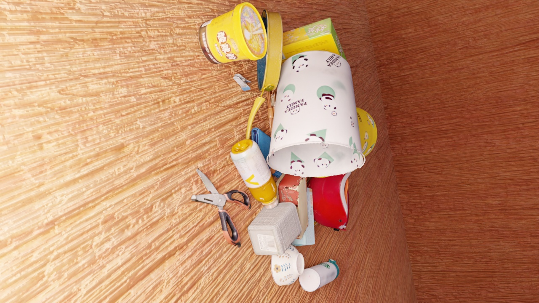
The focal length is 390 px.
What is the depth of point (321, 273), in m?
1.191
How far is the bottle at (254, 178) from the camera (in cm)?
91.7
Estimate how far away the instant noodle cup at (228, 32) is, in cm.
84.0
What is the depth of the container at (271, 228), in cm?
94.4
